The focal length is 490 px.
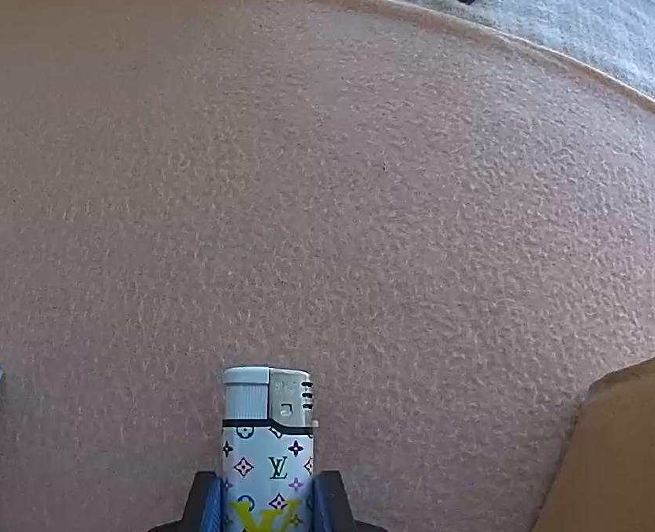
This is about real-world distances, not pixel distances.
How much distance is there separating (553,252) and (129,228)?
0.148 meters

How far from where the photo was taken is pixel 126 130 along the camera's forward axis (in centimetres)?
17.7

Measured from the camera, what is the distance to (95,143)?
0.574ft

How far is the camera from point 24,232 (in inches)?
6.22

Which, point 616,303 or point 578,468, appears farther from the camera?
point 616,303

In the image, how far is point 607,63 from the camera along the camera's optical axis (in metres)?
0.212

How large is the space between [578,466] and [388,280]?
0.081m

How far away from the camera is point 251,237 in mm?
158

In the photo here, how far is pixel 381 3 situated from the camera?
8.36 inches

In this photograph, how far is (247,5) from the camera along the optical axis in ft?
0.690

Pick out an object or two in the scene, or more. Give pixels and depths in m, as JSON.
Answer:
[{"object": "white lighter", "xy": [268, 414], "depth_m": 0.115}, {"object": "open cardboard box", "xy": [649, 445], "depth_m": 0.086}]

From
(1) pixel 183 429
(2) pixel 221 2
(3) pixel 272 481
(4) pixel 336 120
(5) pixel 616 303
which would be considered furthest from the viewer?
(2) pixel 221 2

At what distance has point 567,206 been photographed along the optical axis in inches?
6.66

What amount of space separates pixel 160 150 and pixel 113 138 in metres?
0.023

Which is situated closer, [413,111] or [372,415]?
[372,415]

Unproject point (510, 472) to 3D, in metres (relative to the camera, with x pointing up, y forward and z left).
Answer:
(-0.059, 0.130, -0.057)

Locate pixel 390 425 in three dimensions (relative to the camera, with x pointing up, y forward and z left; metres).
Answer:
(-0.046, 0.135, -0.019)

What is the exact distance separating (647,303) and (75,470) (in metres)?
0.208
